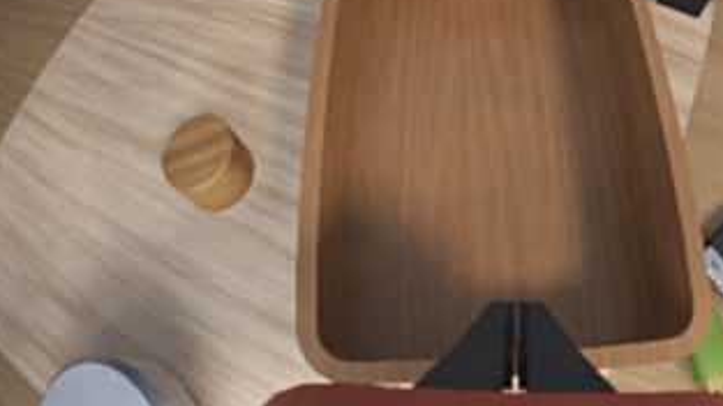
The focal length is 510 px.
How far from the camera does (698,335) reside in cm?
13.6

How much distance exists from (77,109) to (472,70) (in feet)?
0.771

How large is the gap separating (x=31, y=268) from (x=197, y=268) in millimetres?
118

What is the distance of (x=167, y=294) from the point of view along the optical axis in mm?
227

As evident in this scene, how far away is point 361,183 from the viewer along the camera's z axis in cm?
22.3

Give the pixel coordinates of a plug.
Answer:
(714, 358)

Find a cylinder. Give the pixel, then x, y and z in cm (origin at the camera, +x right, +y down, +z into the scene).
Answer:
(209,162), at (-6.6, -1.7, 21.3)

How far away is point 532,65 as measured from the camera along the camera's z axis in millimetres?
228

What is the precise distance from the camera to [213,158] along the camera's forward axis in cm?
21.3

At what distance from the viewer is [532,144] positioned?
214 mm

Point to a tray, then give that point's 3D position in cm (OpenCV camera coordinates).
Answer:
[490, 155], at (5.6, -2.1, 21.6)

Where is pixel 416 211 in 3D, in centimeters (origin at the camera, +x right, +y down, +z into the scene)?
(2.3, 0.3, 21.3)

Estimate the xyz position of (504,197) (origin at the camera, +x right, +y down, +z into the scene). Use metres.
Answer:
(0.060, -0.003, 0.208)

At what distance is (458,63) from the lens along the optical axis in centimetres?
23.5

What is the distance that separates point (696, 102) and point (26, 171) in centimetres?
38.4

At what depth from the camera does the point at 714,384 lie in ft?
0.521
